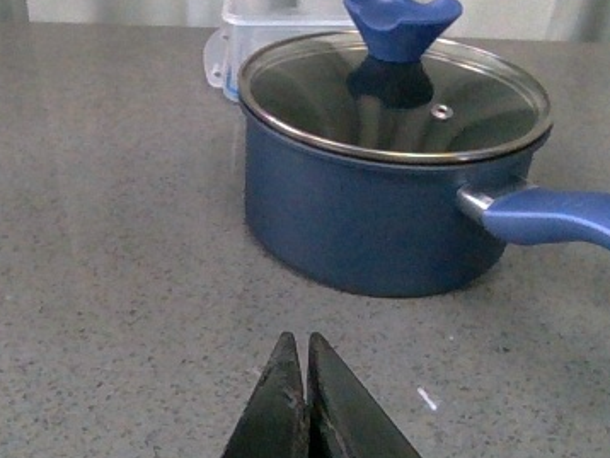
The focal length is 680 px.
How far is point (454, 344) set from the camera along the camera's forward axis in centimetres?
34.7

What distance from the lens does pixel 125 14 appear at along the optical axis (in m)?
0.737

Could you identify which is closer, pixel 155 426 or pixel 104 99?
pixel 155 426

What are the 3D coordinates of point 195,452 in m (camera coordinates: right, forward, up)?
(-0.046, 0.280, -0.092)

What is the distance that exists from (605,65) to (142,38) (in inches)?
18.33

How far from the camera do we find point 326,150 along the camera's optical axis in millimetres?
327

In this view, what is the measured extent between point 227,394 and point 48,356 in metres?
0.088

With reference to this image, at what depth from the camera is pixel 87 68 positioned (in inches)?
24.33

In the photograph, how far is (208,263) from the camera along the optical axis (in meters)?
0.385

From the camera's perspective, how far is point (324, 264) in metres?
0.365

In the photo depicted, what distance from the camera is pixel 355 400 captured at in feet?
0.282

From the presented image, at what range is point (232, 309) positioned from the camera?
35.5 cm

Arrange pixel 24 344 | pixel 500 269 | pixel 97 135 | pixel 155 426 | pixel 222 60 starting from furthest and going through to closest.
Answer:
pixel 222 60, pixel 97 135, pixel 500 269, pixel 24 344, pixel 155 426

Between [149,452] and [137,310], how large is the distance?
0.089m

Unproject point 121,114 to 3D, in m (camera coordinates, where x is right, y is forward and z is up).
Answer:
(-0.149, 0.538, 0.093)

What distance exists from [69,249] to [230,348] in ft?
0.405

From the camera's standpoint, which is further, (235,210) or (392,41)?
(235,210)

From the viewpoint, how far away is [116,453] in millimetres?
275

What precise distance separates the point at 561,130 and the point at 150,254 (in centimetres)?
35.9

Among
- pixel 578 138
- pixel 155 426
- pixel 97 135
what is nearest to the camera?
pixel 155 426

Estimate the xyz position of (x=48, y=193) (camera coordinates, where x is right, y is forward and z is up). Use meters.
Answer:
(-0.169, 0.433, 0.023)

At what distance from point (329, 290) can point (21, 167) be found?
243mm

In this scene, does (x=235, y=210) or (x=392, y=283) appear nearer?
(x=392, y=283)
